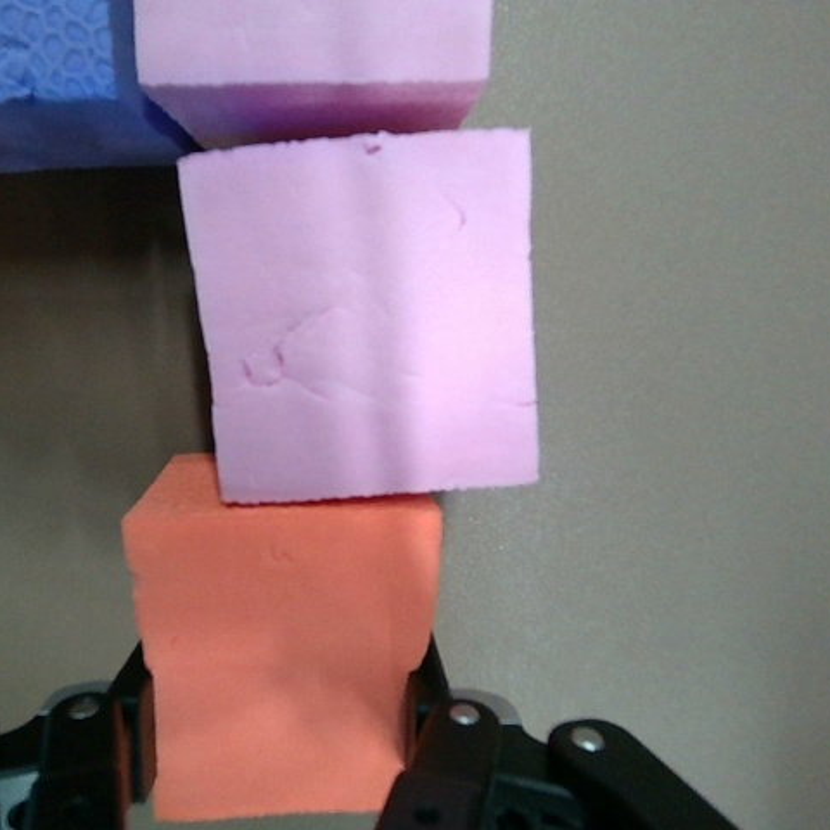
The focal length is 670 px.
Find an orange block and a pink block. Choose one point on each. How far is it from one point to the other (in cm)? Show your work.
Orange block: at (280, 632), depth: about 12.4 cm
Pink block: at (372, 331), depth: about 11.7 cm
Gap in the image plane: about 5.7 cm
Depth gap = 12.4 - 11.7 = 0.7 cm
Total distance = sqrt(gap in the image plane^2 + depth gap^2) = sqrt(5.7^2 + 0.7^2) = 5.7 cm
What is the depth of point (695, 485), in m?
0.181
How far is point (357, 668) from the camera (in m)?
0.127
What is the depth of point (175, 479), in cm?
14.5
